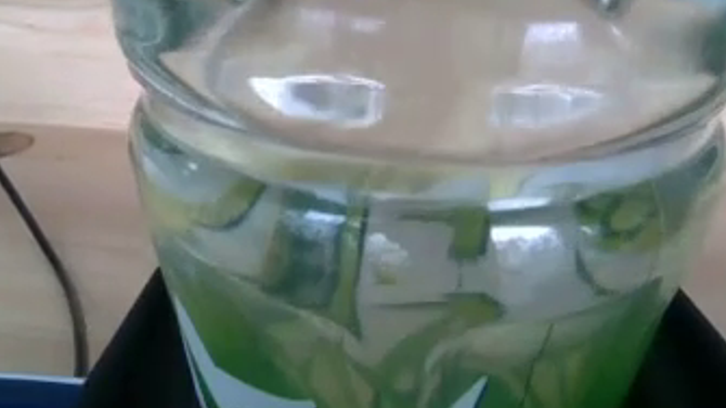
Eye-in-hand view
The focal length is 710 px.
Along the camera's viewing axis, the spot at pixel (55, 94) is 19 inches out.
A straight line from the spot at pixel (46, 150) to the spot at pixel (89, 196) would be 3 inches long.
The distance separating the spot at pixel (24, 278) and the spot at pixel (68, 285) is roughly 1 inch.
In this photo, of the spot at pixel (46, 150) and the spot at pixel (107, 300), the more distant one is the spot at pixel (46, 150).
